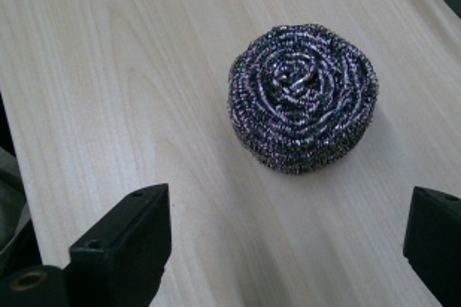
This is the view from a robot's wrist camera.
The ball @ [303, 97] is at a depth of 11.8 cm.
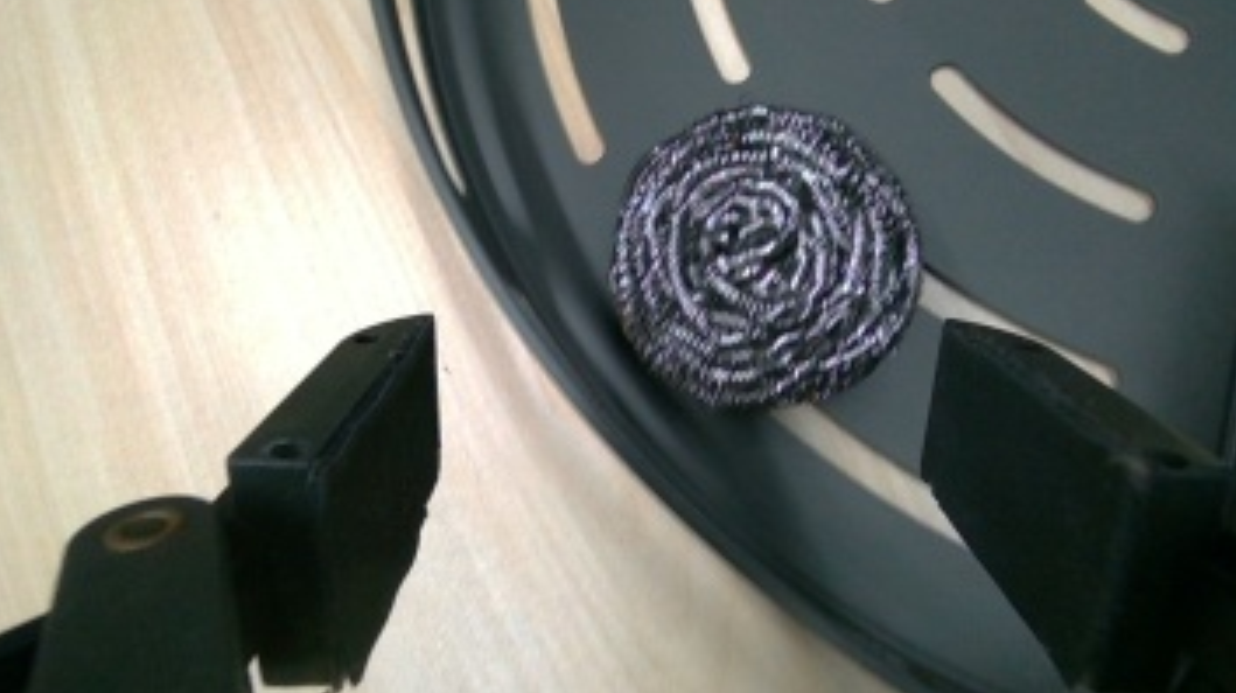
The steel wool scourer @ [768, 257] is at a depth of 13.6 cm.
